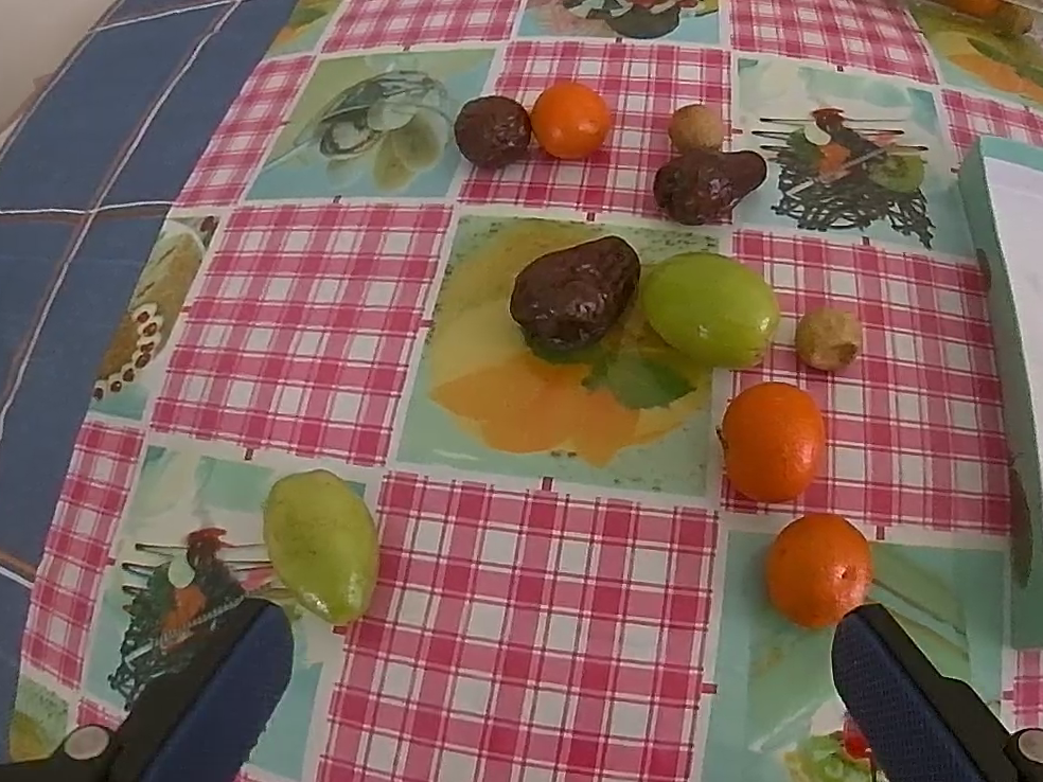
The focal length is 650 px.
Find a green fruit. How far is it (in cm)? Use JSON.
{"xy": [707, 305], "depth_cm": 21.4}
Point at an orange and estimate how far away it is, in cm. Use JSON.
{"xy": [819, 558], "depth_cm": 18.3}
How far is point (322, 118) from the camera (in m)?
0.313
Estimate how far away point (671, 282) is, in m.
0.220
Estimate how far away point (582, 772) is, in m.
0.184
